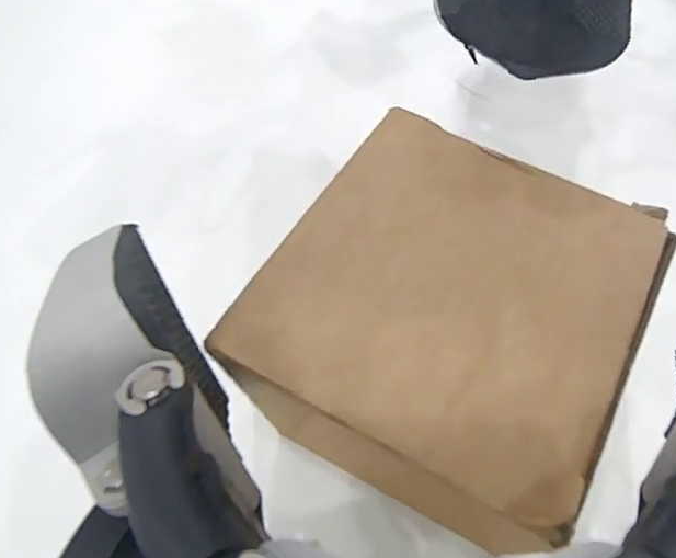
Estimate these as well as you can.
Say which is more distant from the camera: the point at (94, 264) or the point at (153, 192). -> the point at (153, 192)
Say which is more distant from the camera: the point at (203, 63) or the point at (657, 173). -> the point at (203, 63)
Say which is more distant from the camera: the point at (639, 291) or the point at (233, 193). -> the point at (233, 193)
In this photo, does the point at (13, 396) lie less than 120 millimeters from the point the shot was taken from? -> nope
